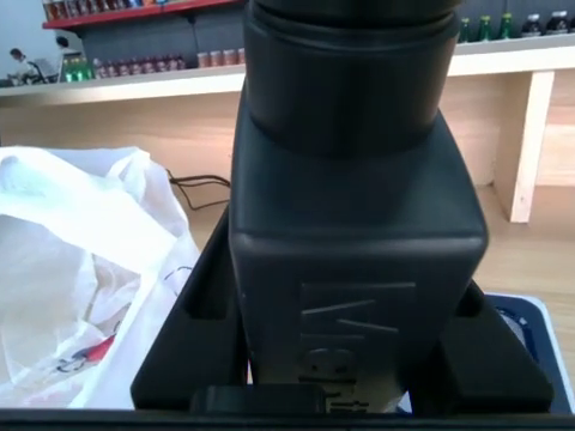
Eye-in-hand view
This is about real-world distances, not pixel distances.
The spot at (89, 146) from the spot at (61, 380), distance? about 534mm
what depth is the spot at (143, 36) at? about 2147mm
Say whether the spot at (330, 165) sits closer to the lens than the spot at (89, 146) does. yep
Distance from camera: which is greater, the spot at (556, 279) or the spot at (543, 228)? the spot at (543, 228)
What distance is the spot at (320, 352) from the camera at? about 73mm
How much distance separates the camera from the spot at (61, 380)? about 286mm
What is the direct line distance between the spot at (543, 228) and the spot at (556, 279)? about 91mm
